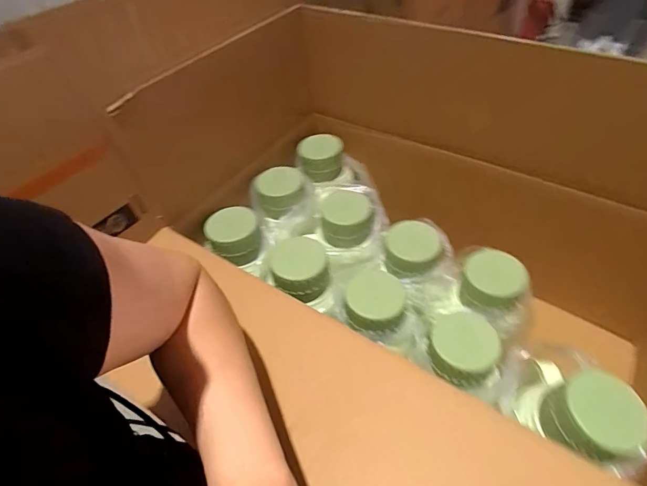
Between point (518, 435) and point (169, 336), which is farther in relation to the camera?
point (518, 435)

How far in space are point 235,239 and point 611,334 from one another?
79.6cm

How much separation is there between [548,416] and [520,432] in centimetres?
9.3

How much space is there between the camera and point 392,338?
58.0cm

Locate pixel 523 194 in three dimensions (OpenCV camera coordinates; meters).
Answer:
(0.426, -0.103, 0.833)

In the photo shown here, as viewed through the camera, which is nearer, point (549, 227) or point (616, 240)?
point (616, 240)

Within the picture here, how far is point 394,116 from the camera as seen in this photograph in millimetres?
798

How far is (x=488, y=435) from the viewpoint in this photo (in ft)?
1.354

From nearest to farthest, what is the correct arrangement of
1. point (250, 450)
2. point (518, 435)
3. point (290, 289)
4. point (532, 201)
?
point (250, 450), point (518, 435), point (290, 289), point (532, 201)

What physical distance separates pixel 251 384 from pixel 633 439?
1.308ft

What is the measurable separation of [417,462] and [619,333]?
2.159ft

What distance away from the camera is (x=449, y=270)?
657mm

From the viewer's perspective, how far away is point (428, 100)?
29.54 inches

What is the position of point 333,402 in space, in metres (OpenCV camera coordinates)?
(0.012, 0.186, 0.463)

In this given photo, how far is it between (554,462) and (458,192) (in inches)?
25.19

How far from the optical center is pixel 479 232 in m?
0.971

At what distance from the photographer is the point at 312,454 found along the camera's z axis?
0.432m

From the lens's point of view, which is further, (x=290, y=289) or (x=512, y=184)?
(x=512, y=184)

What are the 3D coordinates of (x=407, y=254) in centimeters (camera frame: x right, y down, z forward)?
(13.9, 1.9, 65.1)

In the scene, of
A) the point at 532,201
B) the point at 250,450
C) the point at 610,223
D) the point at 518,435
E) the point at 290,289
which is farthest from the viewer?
the point at 532,201

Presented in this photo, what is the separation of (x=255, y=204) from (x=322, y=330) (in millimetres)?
334

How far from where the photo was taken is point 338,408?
45.8 cm

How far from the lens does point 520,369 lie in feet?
1.850
